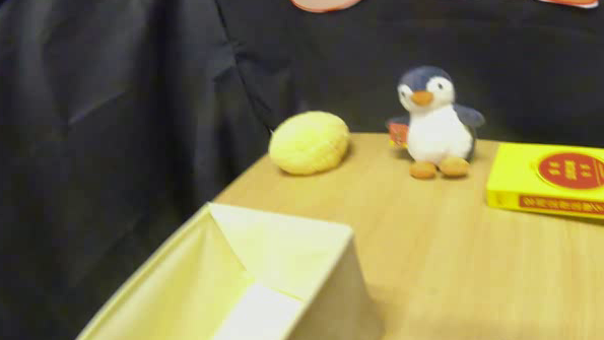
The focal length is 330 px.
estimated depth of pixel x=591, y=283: 27.1 centimeters
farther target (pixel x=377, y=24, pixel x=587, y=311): pixel x=377, y=24
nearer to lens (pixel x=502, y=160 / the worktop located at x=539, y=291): the worktop located at x=539, y=291
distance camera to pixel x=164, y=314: 32.5 centimeters
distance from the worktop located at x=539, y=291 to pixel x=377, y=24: 75.6 centimeters
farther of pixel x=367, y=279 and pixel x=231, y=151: pixel x=231, y=151
